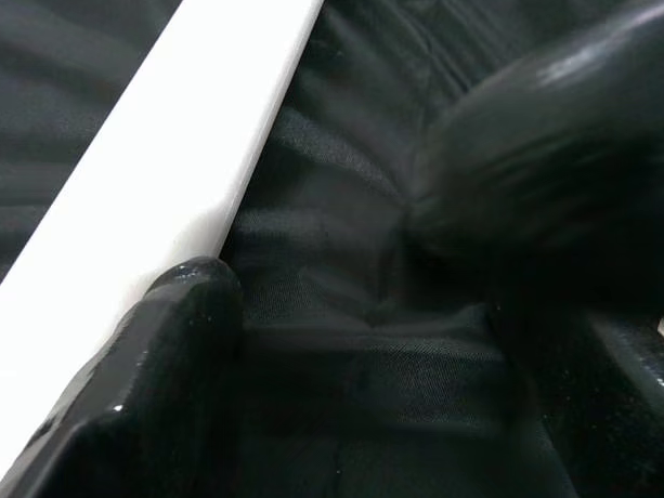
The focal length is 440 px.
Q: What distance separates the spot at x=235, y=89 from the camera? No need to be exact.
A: 4 in
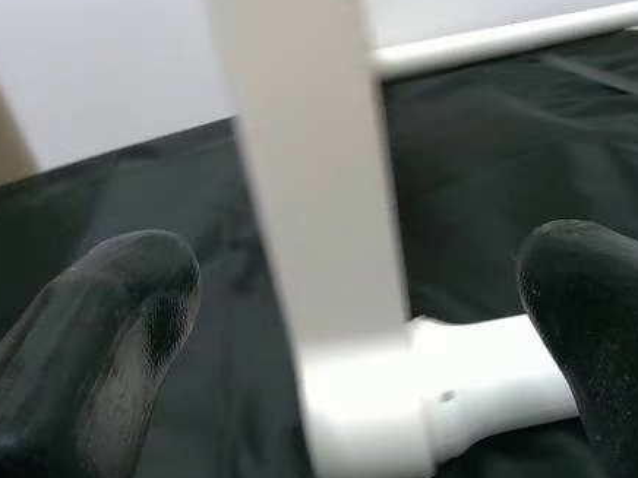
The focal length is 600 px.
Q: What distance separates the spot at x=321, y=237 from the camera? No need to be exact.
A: 7 in
